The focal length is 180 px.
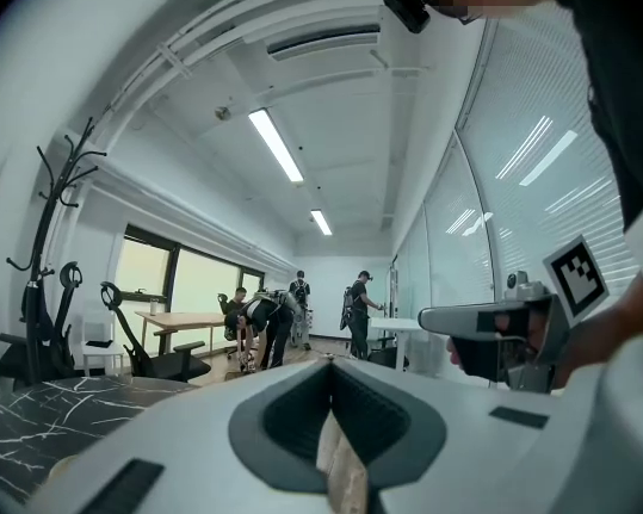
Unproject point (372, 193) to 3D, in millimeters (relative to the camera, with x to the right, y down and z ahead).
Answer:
(1128, -1413, 3814)

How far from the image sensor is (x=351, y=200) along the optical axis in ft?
13.54

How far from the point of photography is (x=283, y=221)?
5160 mm

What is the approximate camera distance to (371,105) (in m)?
1.94

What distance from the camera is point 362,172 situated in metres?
3.24

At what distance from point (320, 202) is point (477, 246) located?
349.1 cm

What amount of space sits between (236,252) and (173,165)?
2023 millimetres

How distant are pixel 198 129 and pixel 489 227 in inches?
140.81

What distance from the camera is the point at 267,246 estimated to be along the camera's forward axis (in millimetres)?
4394

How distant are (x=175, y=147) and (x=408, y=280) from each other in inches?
164.36

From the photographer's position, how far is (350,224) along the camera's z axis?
5242mm

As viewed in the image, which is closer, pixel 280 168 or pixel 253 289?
pixel 280 168

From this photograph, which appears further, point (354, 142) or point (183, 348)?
point (354, 142)

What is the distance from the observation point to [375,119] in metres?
2.15

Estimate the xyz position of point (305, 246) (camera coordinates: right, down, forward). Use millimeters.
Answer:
(-492, -343, 5681)

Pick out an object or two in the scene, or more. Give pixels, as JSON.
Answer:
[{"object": "table", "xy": [29, 421]}]

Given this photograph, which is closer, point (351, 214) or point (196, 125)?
point (196, 125)

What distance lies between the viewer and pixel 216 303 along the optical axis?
323.0cm
